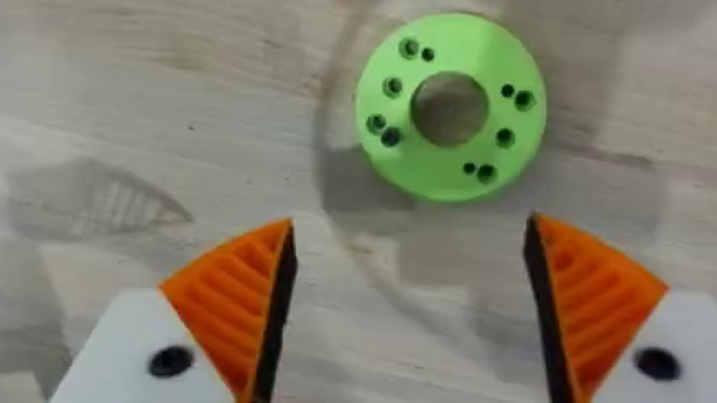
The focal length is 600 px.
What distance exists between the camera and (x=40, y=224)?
1.152 feet

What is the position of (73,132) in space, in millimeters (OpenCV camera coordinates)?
(-152, -37, 331)

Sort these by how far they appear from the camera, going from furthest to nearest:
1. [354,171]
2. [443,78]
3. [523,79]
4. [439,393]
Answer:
[439,393]
[354,171]
[443,78]
[523,79]

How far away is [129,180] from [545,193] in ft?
0.73

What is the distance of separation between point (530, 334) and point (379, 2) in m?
0.19

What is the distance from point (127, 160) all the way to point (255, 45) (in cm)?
9.6

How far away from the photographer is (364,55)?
295 mm

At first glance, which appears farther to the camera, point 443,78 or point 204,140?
point 204,140

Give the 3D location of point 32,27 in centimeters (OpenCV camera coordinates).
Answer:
(-16.6, -8.9, 31.9)

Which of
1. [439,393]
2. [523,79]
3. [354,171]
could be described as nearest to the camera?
[523,79]

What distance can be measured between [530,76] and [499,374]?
167 mm

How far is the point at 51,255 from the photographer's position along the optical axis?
1.167ft

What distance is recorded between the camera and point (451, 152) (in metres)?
0.28

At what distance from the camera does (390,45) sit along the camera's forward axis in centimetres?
27.3

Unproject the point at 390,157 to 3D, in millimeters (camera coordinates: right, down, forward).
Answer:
(16, -21, 287)

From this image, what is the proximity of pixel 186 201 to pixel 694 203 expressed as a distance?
0.26 m

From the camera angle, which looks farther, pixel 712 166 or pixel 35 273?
pixel 35 273

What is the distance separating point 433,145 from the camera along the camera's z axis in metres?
0.28

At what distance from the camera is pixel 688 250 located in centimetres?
29.6

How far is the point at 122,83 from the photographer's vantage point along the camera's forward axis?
319 millimetres

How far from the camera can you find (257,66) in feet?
1.00

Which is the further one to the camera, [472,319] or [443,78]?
[472,319]

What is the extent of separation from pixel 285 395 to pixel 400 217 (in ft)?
0.43
